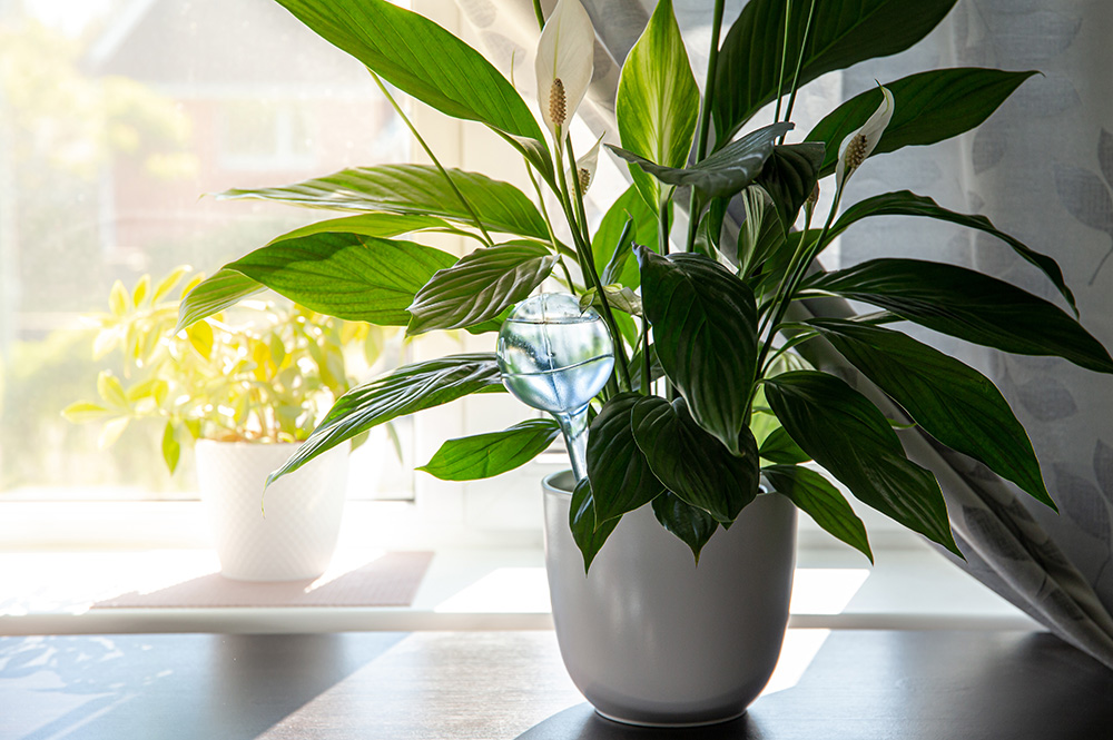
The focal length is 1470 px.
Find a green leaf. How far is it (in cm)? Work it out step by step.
Pixel: (411, 196)
Edge pixels: (217, 196), (535, 207)
Apparent span = √((535 − 217)² + (207 − 196)²) = 318 px
True span ≈ 21.9 cm
Distance = focal length × true span / apparent span = 1470 × 21.9 / 318 = 101.2 cm
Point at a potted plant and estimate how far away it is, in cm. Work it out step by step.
Pixel: (233, 414)
Edge pixels: (139, 280), (331, 559)
Apparent span = √((331 − 139)² + (559 − 280)²) = 339 px
True span ≈ 32.3 cm
Distance = focal length × true span / apparent span = 1470 × 32.3 / 339 = 140.1 cm
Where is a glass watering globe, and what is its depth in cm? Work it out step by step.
Pixel: (558, 364)
Edge pixels: (540, 295), (584, 475)
Apparent span = √((584 − 540)² + (475 − 295)²) = 185 px
True span ≈ 11.9 cm
Distance = focal length × true span / apparent span = 1470 × 11.9 / 185 = 94.6 cm
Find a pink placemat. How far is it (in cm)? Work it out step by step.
Pixel: (319, 592)
Edge pixels: (92, 605), (423, 575)
Apparent span = √((423 − 92)² + (605 − 575)²) = 332 px
True span ≈ 31.5 cm
Distance = focal length × true span / apparent span = 1470 × 31.5 / 332 = 139.5 cm
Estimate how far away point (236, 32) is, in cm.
153.3
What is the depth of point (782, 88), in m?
1.025
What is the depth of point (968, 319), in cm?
94.9
